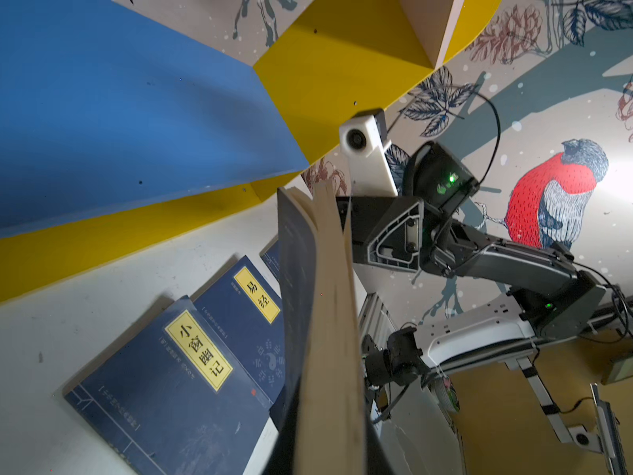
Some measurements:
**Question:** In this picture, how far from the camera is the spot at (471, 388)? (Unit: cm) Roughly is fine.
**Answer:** It's roughly 91 cm from the lens.

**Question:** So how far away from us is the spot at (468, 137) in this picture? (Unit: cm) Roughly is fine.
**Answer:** I'd say 68 cm.

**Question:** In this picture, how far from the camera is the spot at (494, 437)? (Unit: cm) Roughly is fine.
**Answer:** The depth is 91 cm.

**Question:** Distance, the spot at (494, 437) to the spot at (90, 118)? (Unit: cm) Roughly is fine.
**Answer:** It's about 127 cm.

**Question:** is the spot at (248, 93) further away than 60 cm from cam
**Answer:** Nope.

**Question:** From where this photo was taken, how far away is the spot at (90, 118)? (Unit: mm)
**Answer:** Somewhere near 197 mm.

